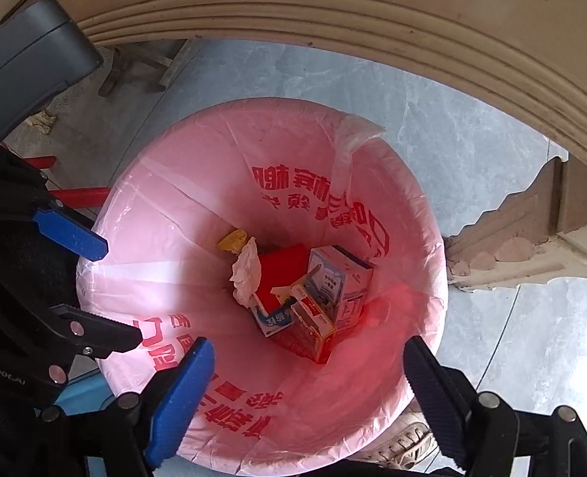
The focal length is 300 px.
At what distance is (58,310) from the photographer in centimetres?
8.9

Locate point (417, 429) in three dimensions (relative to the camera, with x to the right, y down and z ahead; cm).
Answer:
(14.7, 22.5, 27.9)

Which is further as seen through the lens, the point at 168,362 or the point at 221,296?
the point at 221,296

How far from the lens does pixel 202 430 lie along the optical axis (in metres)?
0.176

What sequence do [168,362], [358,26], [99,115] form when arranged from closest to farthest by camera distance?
[358,26] < [168,362] < [99,115]

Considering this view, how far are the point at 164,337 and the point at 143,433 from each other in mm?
205

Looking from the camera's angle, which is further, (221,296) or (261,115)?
(221,296)

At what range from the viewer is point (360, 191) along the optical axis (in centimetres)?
21.9

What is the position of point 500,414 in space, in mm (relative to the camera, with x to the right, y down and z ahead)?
(56, 47, 56)

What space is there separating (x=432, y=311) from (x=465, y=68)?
12.2 centimetres

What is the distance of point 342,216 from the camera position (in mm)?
283

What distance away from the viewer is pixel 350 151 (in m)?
0.179

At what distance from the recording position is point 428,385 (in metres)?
0.083

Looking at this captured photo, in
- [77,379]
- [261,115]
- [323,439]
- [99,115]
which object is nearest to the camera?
[323,439]

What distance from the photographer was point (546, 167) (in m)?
0.154

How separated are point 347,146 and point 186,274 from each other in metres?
0.227

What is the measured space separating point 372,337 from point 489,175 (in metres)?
0.372

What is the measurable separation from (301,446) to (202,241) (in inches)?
9.52

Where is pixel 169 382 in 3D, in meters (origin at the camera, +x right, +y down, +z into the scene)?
(-0.040, 0.045, 0.081)

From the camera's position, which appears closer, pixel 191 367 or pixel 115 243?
pixel 191 367

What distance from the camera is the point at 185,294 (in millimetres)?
306

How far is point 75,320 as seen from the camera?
0.315 ft

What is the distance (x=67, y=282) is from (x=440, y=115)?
1.914 feet
